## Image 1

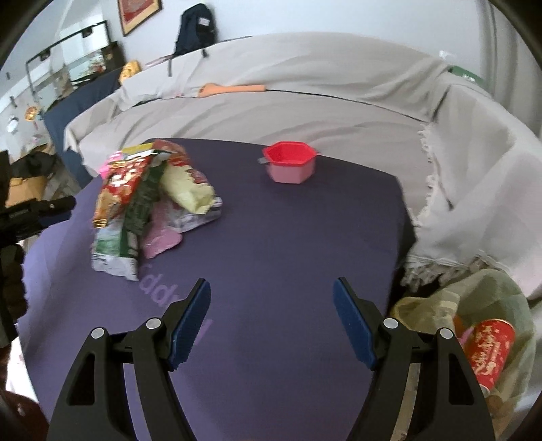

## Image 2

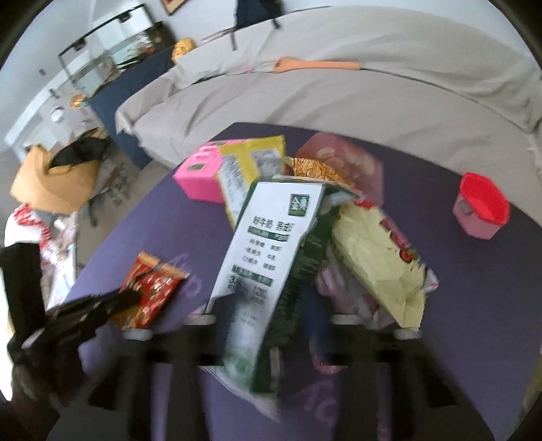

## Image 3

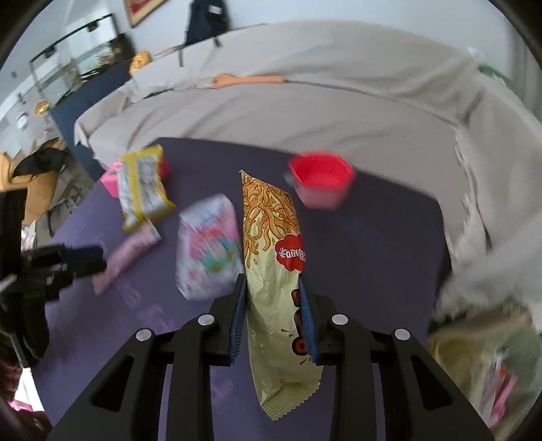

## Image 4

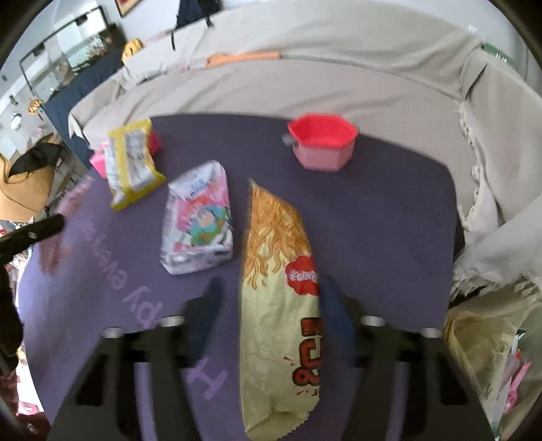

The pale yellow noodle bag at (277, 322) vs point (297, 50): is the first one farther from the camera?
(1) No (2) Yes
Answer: (1) No
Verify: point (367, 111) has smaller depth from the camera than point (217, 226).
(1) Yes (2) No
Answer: (2) No
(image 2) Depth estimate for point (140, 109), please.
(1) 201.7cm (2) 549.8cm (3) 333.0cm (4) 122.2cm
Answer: (4) 122.2cm
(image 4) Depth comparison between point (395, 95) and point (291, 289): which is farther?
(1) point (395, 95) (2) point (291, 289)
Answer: (1) point (395, 95)
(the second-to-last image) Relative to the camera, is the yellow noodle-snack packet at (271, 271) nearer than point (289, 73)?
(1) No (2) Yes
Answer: (2) Yes
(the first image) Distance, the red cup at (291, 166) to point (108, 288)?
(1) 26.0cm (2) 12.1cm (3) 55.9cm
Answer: (1) 26.0cm
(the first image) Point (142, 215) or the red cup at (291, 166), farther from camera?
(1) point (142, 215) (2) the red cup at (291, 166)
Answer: (2) the red cup at (291, 166)
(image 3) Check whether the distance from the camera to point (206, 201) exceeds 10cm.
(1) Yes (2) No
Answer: (1) Yes
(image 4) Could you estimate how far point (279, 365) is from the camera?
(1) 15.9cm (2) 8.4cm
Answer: (2) 8.4cm
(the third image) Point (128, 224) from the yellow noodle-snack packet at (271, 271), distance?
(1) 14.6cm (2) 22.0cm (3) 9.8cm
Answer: (2) 22.0cm
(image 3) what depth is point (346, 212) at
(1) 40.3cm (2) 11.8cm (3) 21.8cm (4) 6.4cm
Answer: (3) 21.8cm
